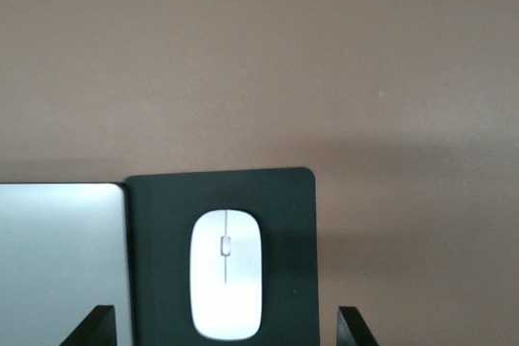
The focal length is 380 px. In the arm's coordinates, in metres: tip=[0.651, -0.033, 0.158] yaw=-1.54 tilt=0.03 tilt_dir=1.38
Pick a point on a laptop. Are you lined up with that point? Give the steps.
Laptop: pixel (28, 266)
Spot straight below the gripper: (242, 246)
Error right in the image ≈ -0.184 m
Error up in the image ≈ -0.016 m
Image right, in the arm's axes = (cos(yaw), sin(yaw)) = (cos(-1.54), sin(-1.54)) = (0.031, -1.000)
Image up, in the arm's axes = (-sin(yaw), cos(yaw)) = (1.000, 0.031)
Move = error right · image right + error up · image up = -0.184 · (0.031, -1.000) + (-0.016) · (1.000, 0.031) = (-0.022, 0.184) m
Goal = tip + move = (0.651, -0.033) + (-0.022, 0.184) = (0.629, 0.151) m
Length of the move = √((-0.022)² + 0.184²) = 0.185 m
Lined up (within 0.02 m)? 0.185 ≥ 0.02, so no
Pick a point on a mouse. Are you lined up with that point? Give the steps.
Mouse: pixel (224, 272)
Spot straight below the gripper: (242, 246)
Error right in the image ≈ -0.015 m
Error up in the image ≈ -0.021 m
Image right, in the arm's axes = (cos(yaw), sin(yaw)) = (cos(-1.54), sin(-1.54)) = (0.031, -1.000)
Image up, in the arm's axes = (-sin(yaw), cos(yaw)) = (1.000, 0.031)
Move = error right · image right + error up · image up = -0.015 · (0.031, -1.000) + (-0.021) · (1.000, 0.031) = (-0.021, 0.014) m
Goal = tip + move = (0.651, -0.033) + (-0.021, 0.014) = (0.630, -0.019) m
Length of the move = √((-0.021)² + 0.014²) = 0.025 m
Lined up (within 0.02 m)? 0.025 ≥ 0.02, so no
